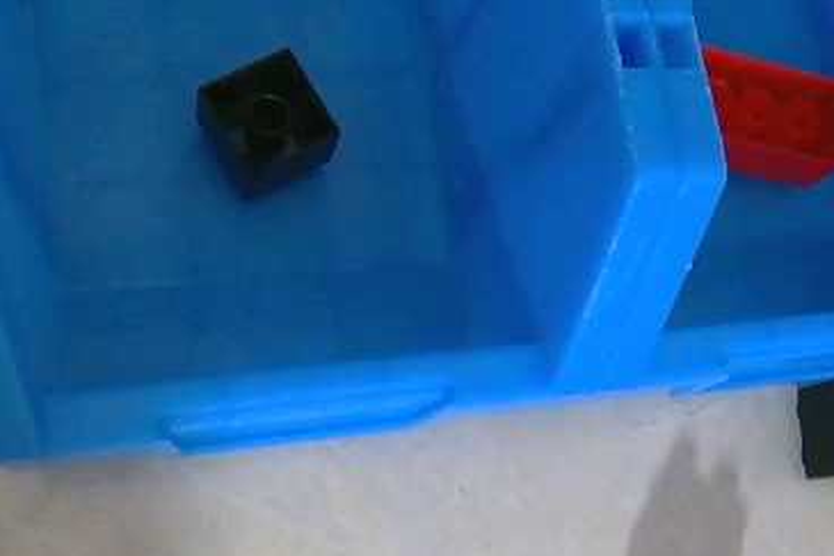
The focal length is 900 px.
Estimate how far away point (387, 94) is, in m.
0.297
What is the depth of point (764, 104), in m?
0.301
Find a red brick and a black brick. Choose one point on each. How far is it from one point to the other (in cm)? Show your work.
Red brick: pixel (775, 108), depth ≈ 30.2 cm
Black brick: pixel (268, 120), depth ≈ 26.5 cm
Offset in the image plane ≈ 16.9 cm
Depth offset = 30.2 − 26.5 = 3.7 cm
Total distance = √(offset in the image plane² + depth offset²) = √(16.9² + 3.7²) = 17.3 cm
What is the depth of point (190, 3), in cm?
29.0
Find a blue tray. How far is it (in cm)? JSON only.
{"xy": [298, 403], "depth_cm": 21.6}
